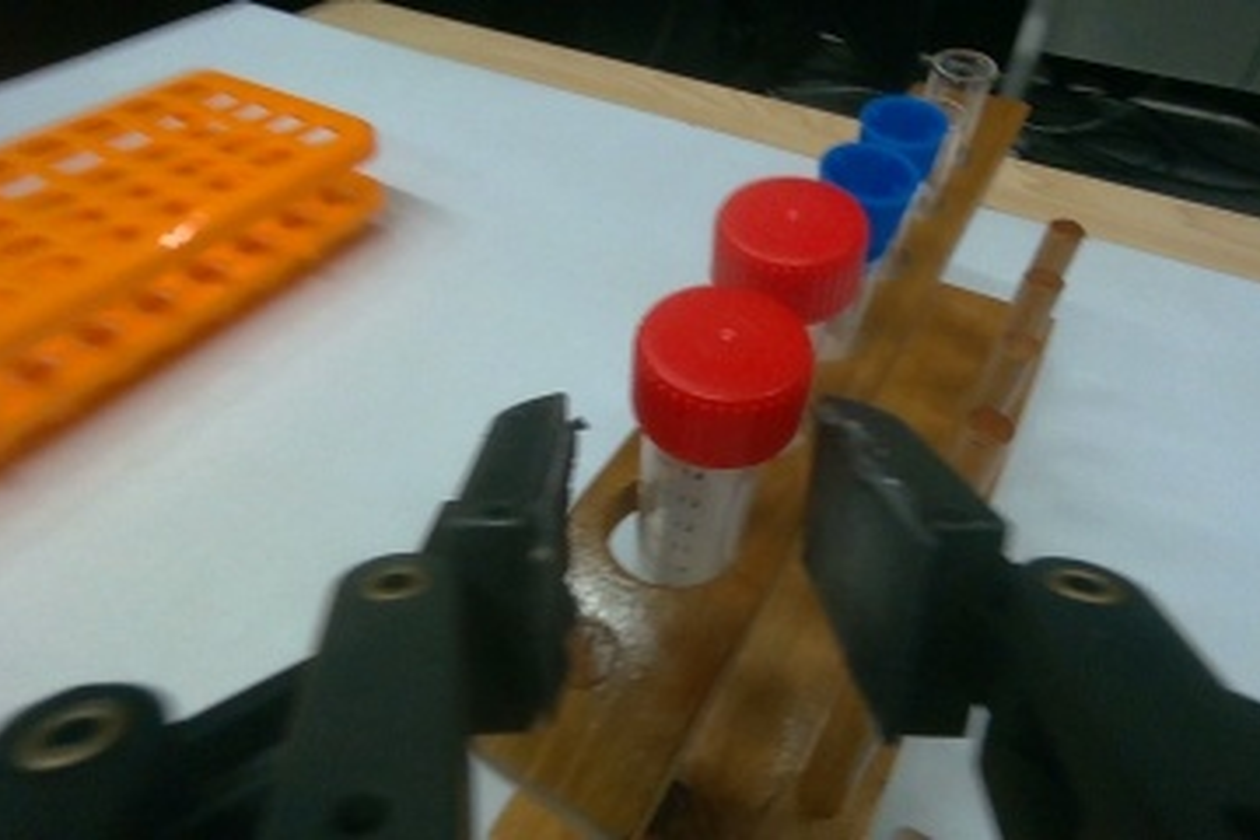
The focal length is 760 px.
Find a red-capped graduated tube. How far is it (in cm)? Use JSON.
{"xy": [722, 379], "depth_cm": 7.1}
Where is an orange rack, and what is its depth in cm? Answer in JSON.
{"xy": [89, 243], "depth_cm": 26.0}
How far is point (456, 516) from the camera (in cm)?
7.4
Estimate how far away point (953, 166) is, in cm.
20.0
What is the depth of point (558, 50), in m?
0.55
